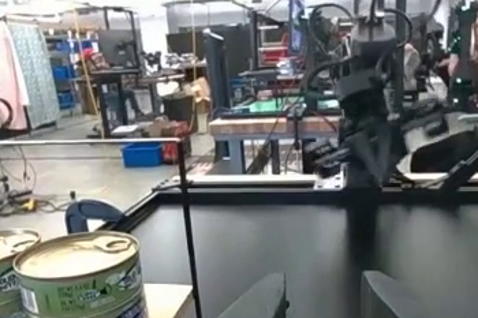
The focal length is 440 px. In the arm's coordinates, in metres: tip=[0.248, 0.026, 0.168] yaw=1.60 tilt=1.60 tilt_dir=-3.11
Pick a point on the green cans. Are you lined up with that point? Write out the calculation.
Green cans: pixel (82, 288)
Where the gripper would land if lowered straight down: below the picture
Offset right in the picture ≈ -0.156 m
Offset up in the picture ≈ 0.169 m
Picture right, in the arm's axes = (cos(yaw), sin(yaw)) = (cos(1.60), sin(1.60)) = (-0.029, 1.000)
Picture up, in the arm's axes = (-sin(yaw), cos(yaw)) = (-1.000, -0.029)
Move = offset right × picture right + offset up × picture up = -0.156 × (-0.029, 1.000) + 0.169 × (-1.000, -0.029) = (-0.164, -0.161) m
New position = tip + move = (0.248, 0.026) + (-0.164, -0.161) = (0.084, -0.135) m
Length of the move = √((-0.164)² + (-0.161)²) = 0.230 m
Lined up (within 0.02 m)? 0.230 ≥ 0.02, so no
